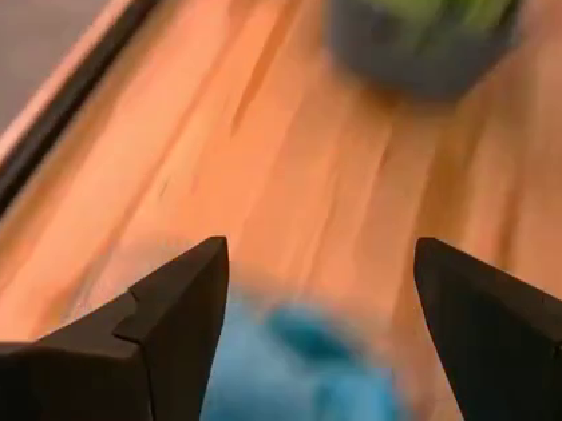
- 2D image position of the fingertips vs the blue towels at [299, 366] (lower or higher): higher
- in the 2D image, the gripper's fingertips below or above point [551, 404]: above
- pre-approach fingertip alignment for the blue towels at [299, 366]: left by 0in, down by 5in
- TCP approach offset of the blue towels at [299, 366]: 4in
